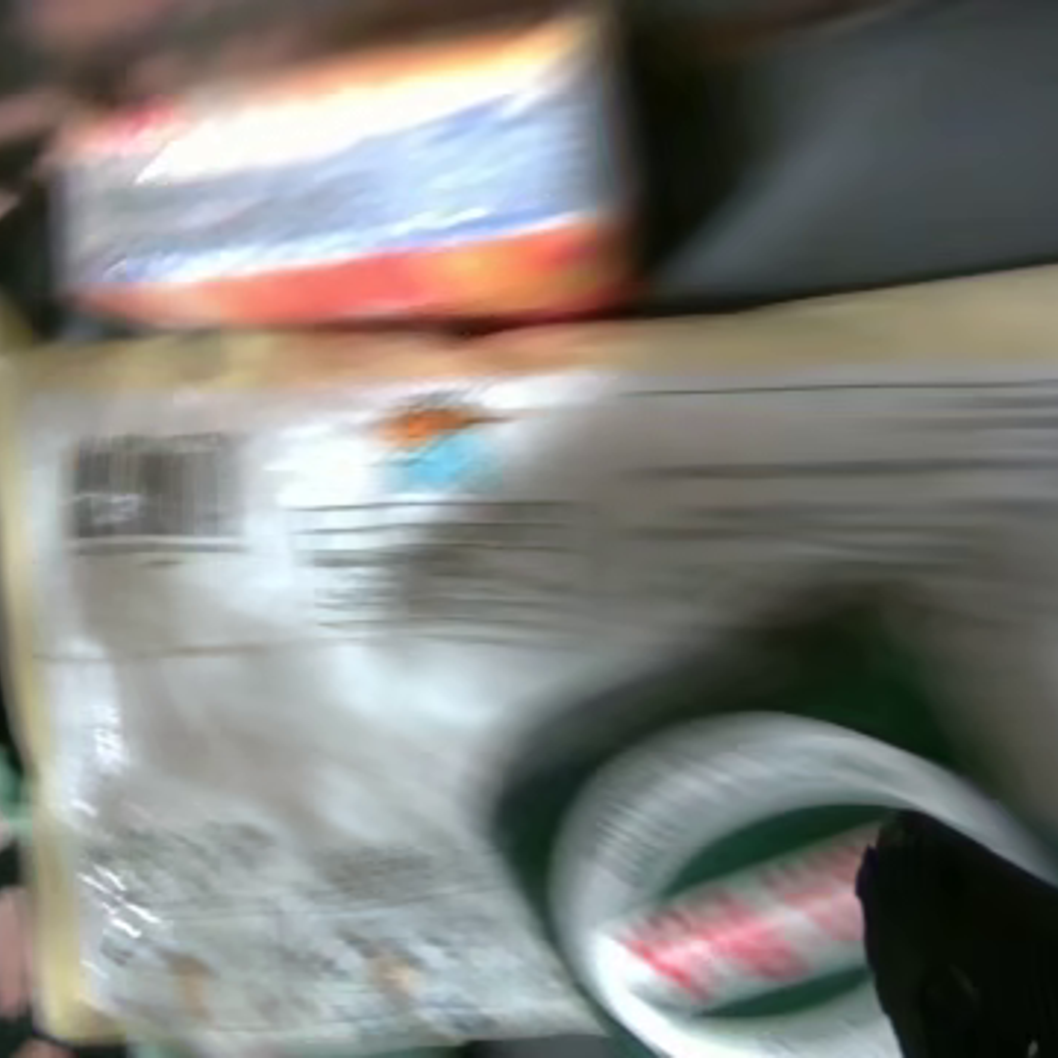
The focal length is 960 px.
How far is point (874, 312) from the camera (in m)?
0.120
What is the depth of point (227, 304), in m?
0.122
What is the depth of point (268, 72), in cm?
11.1
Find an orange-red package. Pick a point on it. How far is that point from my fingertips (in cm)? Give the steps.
Where the fingertips would meet: at (405, 869), depth ≈ 9.5 cm
Orange-red package: at (386, 186), depth ≈ 10.9 cm
Forward = object depth - fingertip depth = 10.9 - 9.5 = 1.4 cm
Right of the fingertips ≈ -0.2 cm
Down from the fingertips ≈ -7.3 cm
Straight-line distance = √(forward² + right² + down²) = √(1.4² + (-0.2)² + (-7.3)²) = 7.4 cm
